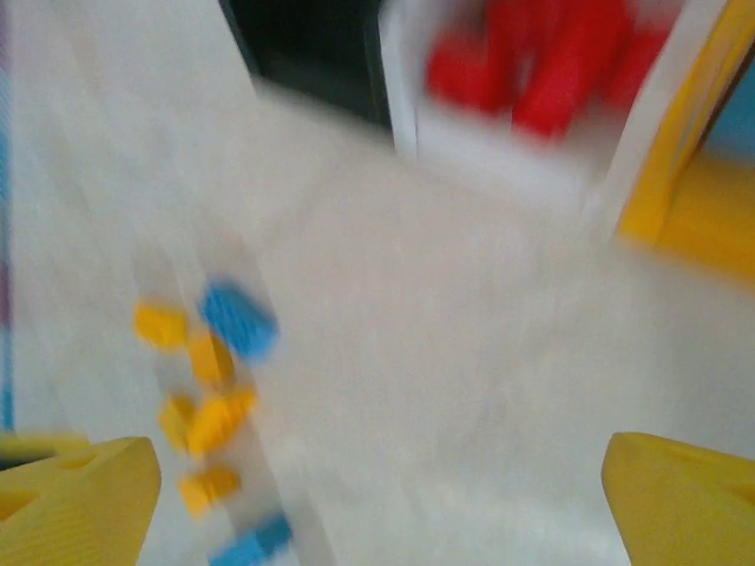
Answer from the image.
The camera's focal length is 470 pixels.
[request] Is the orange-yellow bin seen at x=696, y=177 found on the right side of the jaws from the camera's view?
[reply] Yes
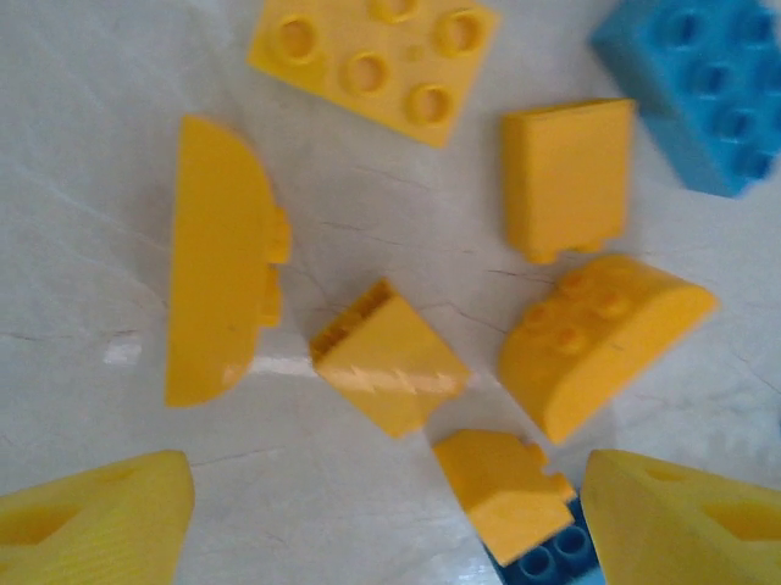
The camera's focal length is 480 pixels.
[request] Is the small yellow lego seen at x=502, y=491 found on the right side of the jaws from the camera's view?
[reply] Yes
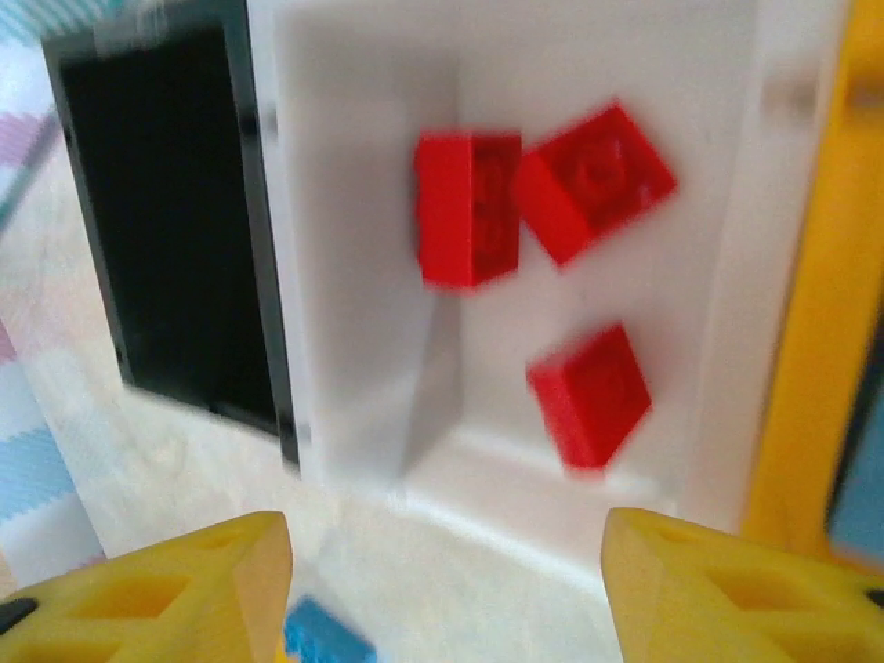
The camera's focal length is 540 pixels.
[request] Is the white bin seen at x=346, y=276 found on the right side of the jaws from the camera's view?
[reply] No
